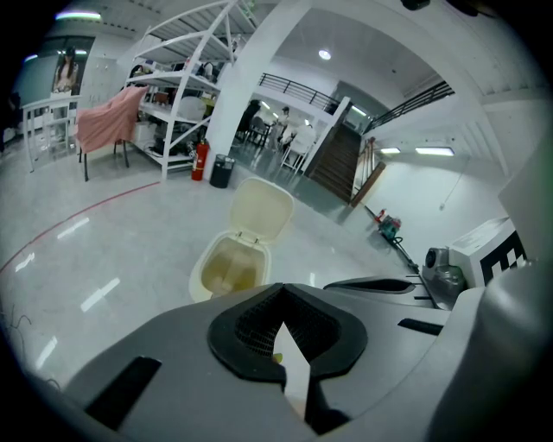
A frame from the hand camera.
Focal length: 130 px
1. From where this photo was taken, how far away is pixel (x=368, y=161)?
3.226 m
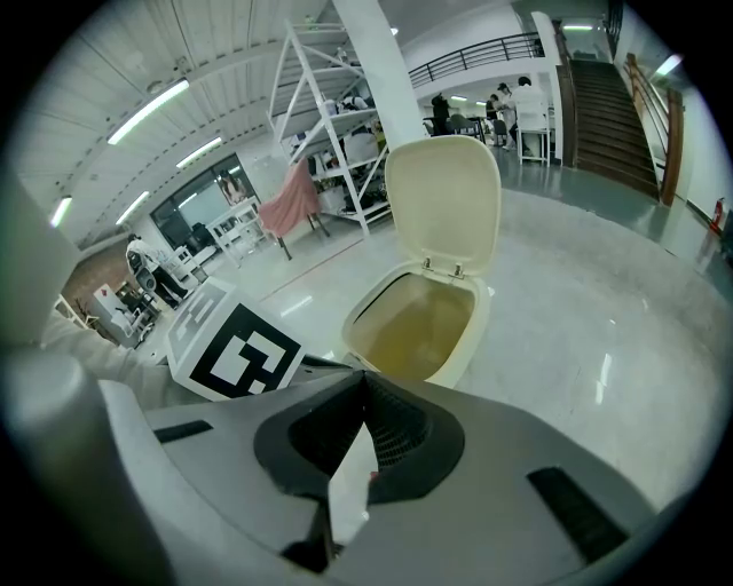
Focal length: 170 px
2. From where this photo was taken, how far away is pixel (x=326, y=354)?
0.723 m
